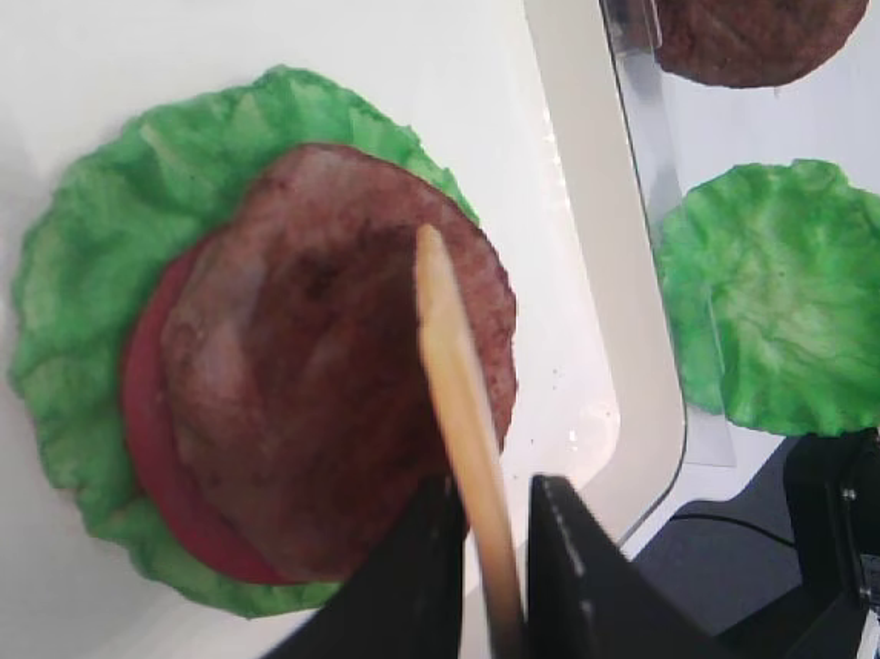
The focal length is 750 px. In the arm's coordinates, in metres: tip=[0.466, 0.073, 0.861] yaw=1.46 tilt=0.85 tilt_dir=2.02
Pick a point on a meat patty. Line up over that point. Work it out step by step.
Meat patty: pixel (330, 413)
Spot straight below the gripper: (357, 480)
Gap right in the image ≈ -0.006 m
Gap up in the image ≈ 0.013 m
Image right, in the arm's axes = (cos(yaw), sin(yaw)) = (cos(1.46), sin(1.46)) = (0.111, 0.994)
Image up, in the arm's axes = (-sin(yaw), cos(yaw)) = (-0.994, 0.111)
Move = gap right × image right + gap up × image up = -0.006 × (0.111, 0.994) + 0.013 × (-0.994, 0.111) = (-0.014, -0.005) m
Target = tip + move = (0.466, 0.073) + (-0.014, -0.005) = (0.452, 0.068) m
Distance to move = √((-0.014)² + (-0.005)²) = 0.015 m
Lined up before the move (within 0.02 m)? 0.015 < 0.02, so yes
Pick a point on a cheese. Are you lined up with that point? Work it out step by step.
Cheese: pixel (463, 443)
Spot straight below the gripper: (357, 480)
Gap right in the image ≈ -0.014 m, ignoring height (the point only appears right of the landing spot because of the viewpoint)
Gap up in the image ≈ 0.012 m
Image right, in the arm's axes = (cos(yaw), sin(yaw)) = (cos(1.46), sin(1.46)) = (0.111, 0.994)
Image up, in the arm's axes = (-sin(yaw), cos(yaw)) = (-0.994, 0.111)
Move = gap right × image right + gap up × image up = -0.014 × (0.111, 0.994) + 0.012 × (-0.994, 0.111) = (-0.013, -0.013) m
Target = tip + move = (0.466, 0.073) + (-0.013, -0.013) = (0.453, 0.060) m
Distance to move = √((-0.013)² + (-0.013)²) = 0.018 m
Lined up (within 0.02 m)? 0.018 < 0.02, so yes
